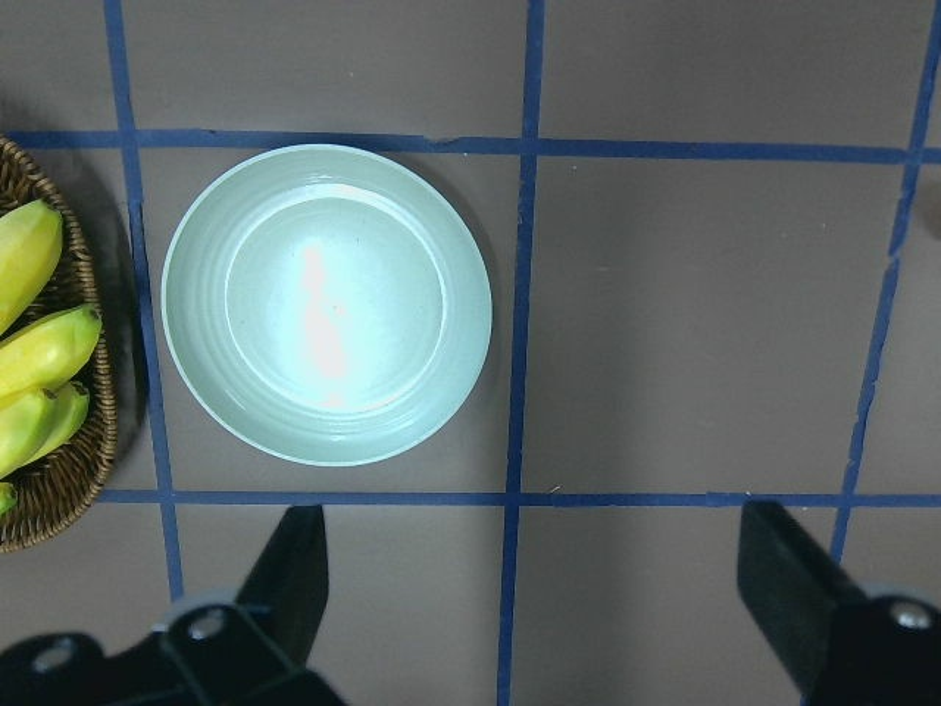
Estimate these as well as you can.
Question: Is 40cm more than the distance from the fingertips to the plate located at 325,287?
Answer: Yes

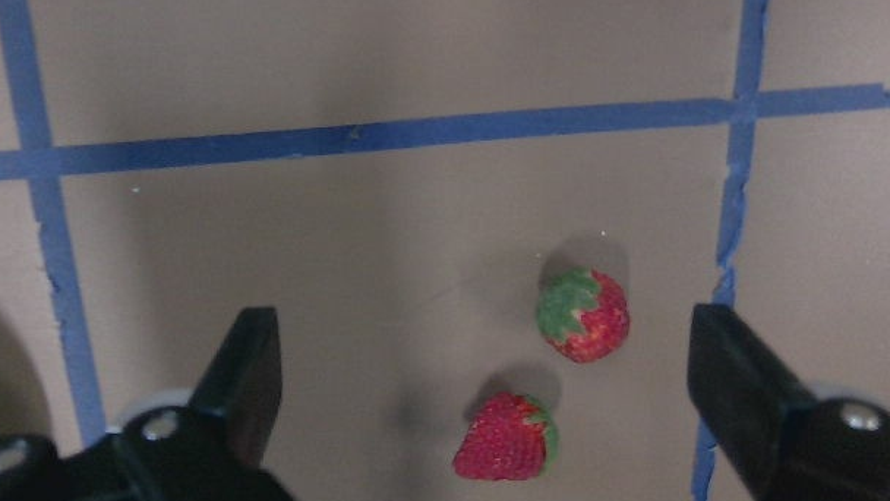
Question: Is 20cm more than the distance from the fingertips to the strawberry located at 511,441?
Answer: Yes

